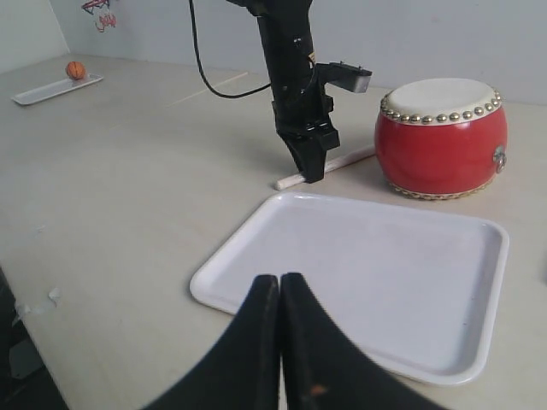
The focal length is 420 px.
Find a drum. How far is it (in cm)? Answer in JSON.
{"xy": [441, 130], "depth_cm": 42.7}
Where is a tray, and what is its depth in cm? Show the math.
Location: (407, 279)
Endpoints: (214, 254), (496, 309)
Size in pixels = sqrt((496 - 214)^2 + (309 - 254)^2) = 287 px
Real size: about 26.5 cm
Depth = focal length * real size / size in pixels = 420 * 26.5 / 287 = 38.8 cm
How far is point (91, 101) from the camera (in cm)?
110.6
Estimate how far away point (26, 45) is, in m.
1.640
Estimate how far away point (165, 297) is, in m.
0.416
